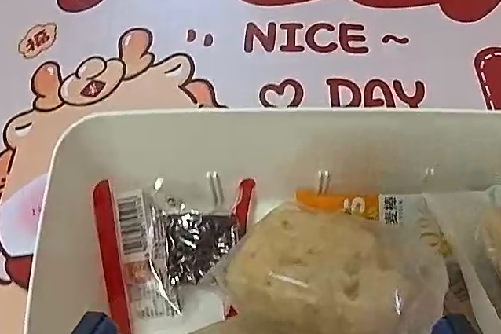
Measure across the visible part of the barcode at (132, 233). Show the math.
Real size ≈ 3.4 cm
Edge pixels: (129, 194), (134, 256)
Size in the image = √((134 − 129)² + (256 − 194)²) = 62 px
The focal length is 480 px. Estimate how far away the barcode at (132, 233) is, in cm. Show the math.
Distance from the camera = focal length × real size / size in the image = 480 × 3.4 / 62 = 26.3 cm
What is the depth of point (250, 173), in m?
0.254
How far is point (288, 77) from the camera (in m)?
0.328
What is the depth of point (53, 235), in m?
0.196
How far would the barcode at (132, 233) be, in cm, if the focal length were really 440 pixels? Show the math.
Distance from the camera = focal length × real size / size in the image = 440 × 3.4 / 62 = 24.1 cm
